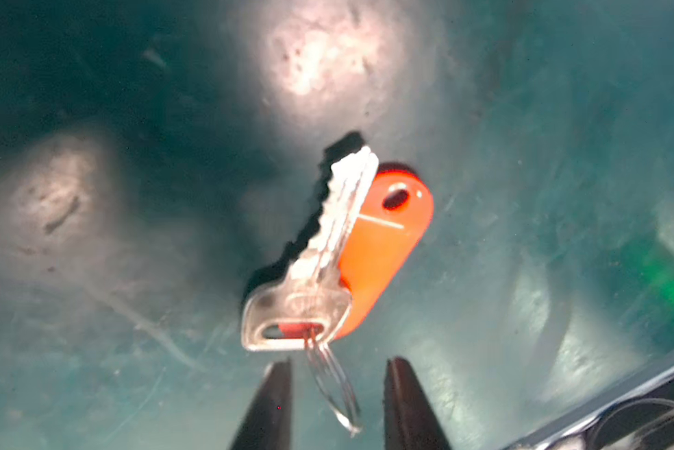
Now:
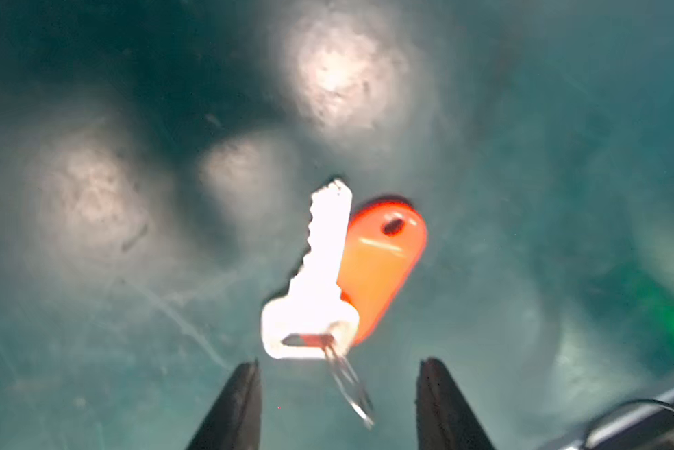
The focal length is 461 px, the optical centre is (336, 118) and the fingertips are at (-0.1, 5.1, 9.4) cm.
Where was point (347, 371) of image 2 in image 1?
[331, 364]
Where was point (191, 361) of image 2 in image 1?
[150, 360]
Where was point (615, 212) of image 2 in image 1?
[638, 177]
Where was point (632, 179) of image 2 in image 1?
[660, 139]
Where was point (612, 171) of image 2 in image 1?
[639, 130]
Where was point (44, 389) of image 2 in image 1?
out of view
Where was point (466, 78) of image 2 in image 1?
[481, 9]
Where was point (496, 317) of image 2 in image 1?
[501, 297]
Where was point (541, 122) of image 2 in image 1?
[565, 69]
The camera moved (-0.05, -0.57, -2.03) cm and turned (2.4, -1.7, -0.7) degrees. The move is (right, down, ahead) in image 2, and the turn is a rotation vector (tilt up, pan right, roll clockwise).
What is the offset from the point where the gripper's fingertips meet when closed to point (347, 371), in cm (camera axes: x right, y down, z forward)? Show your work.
Match in image 1: (331, 364)
Lens distortion: small, but non-square pixels can throw off triangulation
Depth by eye ~ 14.2 cm
Right of the camera ~ 0.4 cm
Down from the camera ~ 7.2 cm
From the fingertips = (right, down, depth) - fingertips = (0.4, 7.2, 14.2) - (-0.1, 5.1, 9.4) = (0.5, 2.1, 4.8) cm
Would closing now pinch that exact spot? no
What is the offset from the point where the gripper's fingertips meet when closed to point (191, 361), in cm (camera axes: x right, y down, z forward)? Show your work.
Match in image 1: (150, 360)
Lens distortion: small
Corrected for the turn = (150, 360) rotated by (-2.4, 1.7, 0.7) degrees = (159, 380)
Parallax in x = 159 - 191 = -32 px
Pixels from centre = 159 - 336 = -177 px
Depth = (focal length * move right - pixels from centre * move ahead) / parallax = (461 * (-0.05) - (-177) * (-2.03)) / (-32) = (-23.05 - 359.31) / (-32) = -382.36 / (-32) = 11.9 cm
Right of the camera ~ -3.7 cm
Down from the camera ~ 5.8 cm
From the fingertips = (right, down, depth) - fingertips = (-3.7, 5.8, 11.9) - (-0.1, 5.1, 9.4) = (-3.6, 0.7, 2.5) cm
Would closing now pinch that exact spot? no
